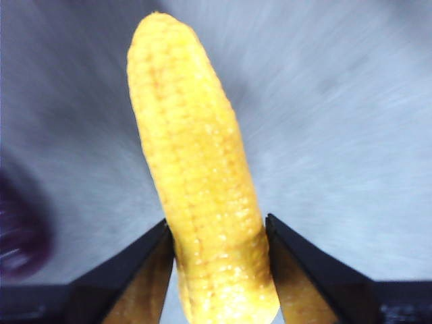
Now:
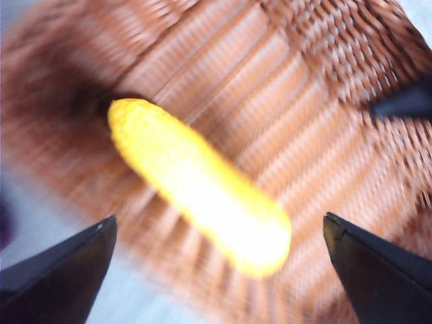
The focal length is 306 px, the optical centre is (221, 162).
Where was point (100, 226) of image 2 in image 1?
on the gripper
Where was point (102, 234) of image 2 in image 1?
on the gripper
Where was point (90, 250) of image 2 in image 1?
on the gripper
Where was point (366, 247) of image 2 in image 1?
on the gripper
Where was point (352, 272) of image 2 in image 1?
on the gripper
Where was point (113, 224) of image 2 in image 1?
on the gripper
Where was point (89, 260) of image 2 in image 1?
on the gripper
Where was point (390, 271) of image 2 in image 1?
on the gripper
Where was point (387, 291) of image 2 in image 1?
on the gripper
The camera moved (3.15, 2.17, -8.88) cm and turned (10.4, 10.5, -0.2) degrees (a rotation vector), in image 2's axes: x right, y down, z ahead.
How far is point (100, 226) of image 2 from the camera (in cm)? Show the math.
Same point in image 1: it moves with the camera, so can't triangulate
Depth ≈ 11.6 cm
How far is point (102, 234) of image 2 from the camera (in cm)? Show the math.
Same point in image 1: it moves with the camera, so can't triangulate
Depth ≈ 11.2 cm
